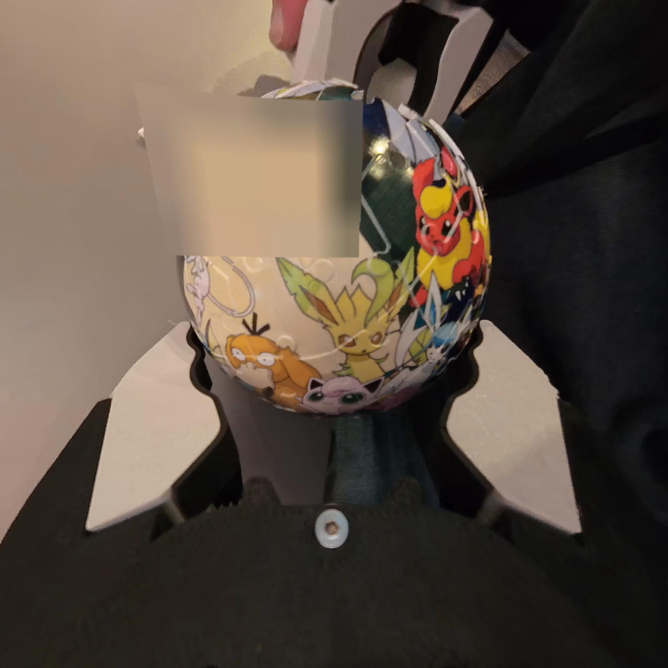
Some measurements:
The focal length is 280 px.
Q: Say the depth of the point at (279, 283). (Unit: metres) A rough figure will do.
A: 0.07 m.
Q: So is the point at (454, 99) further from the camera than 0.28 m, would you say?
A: No.
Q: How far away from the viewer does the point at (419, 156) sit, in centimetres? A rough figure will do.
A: 7 cm.
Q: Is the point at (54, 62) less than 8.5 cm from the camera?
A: No.
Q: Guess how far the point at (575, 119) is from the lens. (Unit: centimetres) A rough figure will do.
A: 15 cm.
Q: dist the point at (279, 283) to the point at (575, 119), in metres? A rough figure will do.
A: 0.19 m.
